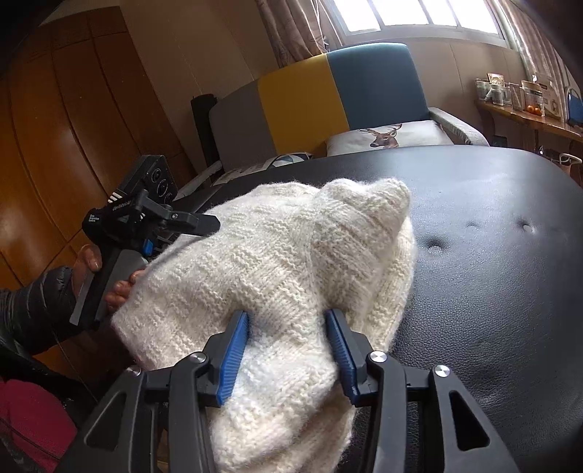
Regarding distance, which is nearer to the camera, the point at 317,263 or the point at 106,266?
the point at 317,263

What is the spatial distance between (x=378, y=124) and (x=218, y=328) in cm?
98.4

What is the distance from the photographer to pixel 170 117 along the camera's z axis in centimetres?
134.6

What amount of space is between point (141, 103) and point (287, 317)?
1.87m

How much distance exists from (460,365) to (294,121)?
1072 mm

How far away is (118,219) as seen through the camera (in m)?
0.17

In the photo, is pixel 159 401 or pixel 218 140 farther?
pixel 218 140

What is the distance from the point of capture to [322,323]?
110mm

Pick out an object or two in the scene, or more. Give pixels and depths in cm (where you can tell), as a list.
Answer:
- deer cushion [386, 136]: 65.4 cm
- sofa [339, 98]: 78.2 cm
- black leather worktop [492, 277]
- dark puffy sleeve [40, 302]
- cream knit sweater [277, 262]

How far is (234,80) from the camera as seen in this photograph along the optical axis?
3.464 ft

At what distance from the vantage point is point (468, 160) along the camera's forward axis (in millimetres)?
267

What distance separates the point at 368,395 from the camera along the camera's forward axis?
0.06 metres

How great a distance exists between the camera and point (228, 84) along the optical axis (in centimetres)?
108.4

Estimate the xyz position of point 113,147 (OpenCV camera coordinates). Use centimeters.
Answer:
(-111.9, -68.6, 100.1)

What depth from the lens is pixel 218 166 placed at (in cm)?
118.0

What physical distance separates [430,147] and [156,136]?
1.69 meters

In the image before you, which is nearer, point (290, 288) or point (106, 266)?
point (290, 288)

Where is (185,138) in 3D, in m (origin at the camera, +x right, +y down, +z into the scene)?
(-0.788, -0.897, 1.457)
